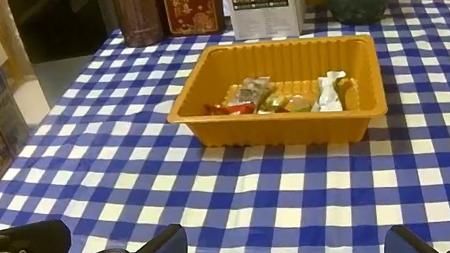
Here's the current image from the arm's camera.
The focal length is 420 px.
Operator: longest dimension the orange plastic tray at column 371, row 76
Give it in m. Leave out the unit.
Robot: 0.280
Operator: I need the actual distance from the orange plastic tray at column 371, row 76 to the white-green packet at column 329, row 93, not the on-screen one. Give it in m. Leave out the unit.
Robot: 0.070
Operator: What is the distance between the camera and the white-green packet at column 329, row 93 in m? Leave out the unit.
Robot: 0.597
